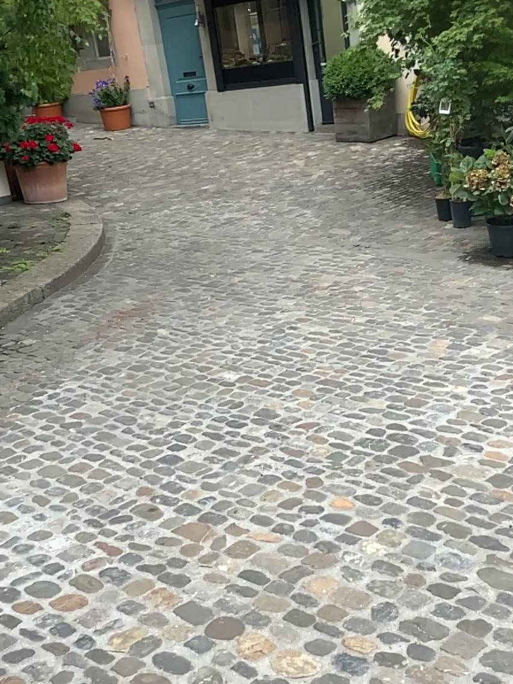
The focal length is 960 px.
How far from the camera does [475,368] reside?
14.6 ft

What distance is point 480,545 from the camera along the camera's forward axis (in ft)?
9.85

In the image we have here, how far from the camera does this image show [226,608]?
281cm

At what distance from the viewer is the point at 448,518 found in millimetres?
3191

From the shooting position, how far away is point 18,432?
4386mm

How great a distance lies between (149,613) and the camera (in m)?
2.83

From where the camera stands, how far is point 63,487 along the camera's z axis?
376cm

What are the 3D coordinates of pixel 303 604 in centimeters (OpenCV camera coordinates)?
(14, 77, 279)

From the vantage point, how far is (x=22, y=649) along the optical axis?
2714mm

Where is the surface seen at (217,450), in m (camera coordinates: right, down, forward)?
(-0.16, 0.45, 3.94)

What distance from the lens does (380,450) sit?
3.76 metres
